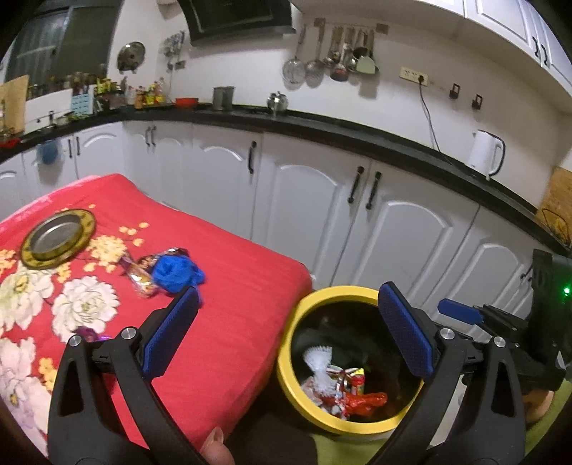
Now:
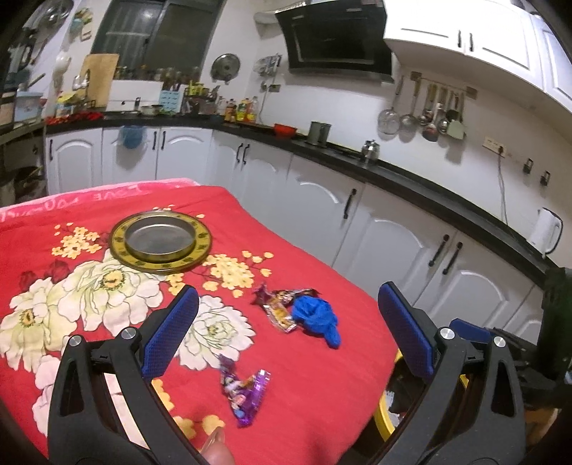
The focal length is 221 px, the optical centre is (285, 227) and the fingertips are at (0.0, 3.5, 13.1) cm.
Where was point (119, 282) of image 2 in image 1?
[25, 284]
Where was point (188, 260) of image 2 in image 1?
[74, 249]
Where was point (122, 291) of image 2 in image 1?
[27, 291]
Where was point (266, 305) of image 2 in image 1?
[131, 273]
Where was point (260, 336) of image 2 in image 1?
[124, 304]
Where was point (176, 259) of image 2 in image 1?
[65, 251]
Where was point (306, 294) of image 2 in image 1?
[168, 254]
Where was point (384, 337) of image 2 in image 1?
[267, 288]
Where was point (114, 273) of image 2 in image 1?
[22, 278]
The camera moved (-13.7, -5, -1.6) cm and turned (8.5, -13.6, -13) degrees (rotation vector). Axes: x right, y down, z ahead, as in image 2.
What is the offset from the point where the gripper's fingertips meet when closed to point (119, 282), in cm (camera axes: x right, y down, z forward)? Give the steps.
Match in image 1: (25, 284)
Lens distortion: too large to triangulate
Estimated depth ≈ 23.2 cm
Right of the camera ≈ -22.9 cm
Down from the camera ≈ 7.5 cm
From the fingertips = (right, down, depth) - fingertips = (-22.9, 7.5, 23.2) - (0.0, 3.5, 13.1) = (-22.9, 4.0, 10.1) cm
Between the fingers? no
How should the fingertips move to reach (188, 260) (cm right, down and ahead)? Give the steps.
Match in image 1: (74, 249)
Lens distortion: too large to triangulate
Estimated depth ≈ 32.7 cm
Right of the camera ≈ -15.7 cm
Down from the camera ≈ 5.3 cm
From the fingertips = (right, down, depth) - fingertips = (-15.7, 5.3, 32.7) - (0.0, 3.5, 13.1) = (-15.7, 1.8, 19.6) cm
Between the fingers? no
